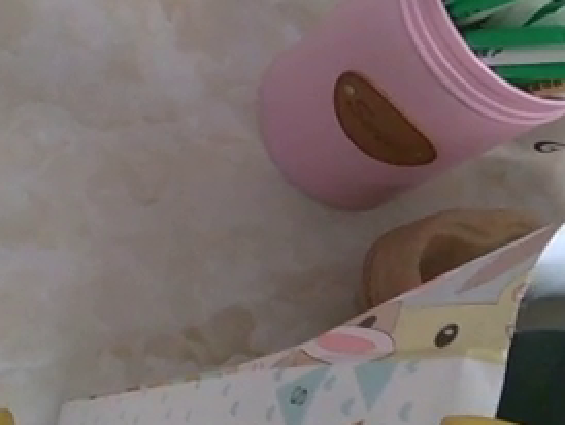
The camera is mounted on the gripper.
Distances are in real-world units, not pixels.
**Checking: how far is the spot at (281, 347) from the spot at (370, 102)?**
~134 millimeters

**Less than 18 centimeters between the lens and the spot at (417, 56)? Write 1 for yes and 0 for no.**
0

